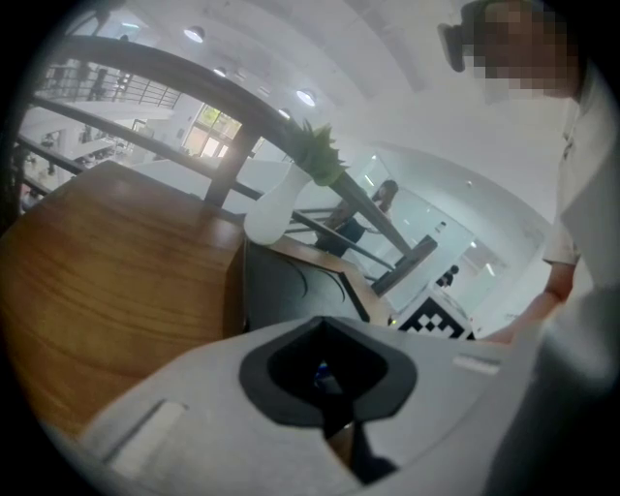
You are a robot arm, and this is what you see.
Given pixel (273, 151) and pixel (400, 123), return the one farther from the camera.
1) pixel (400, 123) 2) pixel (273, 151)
2
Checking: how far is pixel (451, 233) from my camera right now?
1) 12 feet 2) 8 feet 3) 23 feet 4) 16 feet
2
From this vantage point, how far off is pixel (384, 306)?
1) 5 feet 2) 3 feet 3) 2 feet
3
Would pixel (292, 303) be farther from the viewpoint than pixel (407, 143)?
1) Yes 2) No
2
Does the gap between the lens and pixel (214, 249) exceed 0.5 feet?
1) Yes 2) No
1
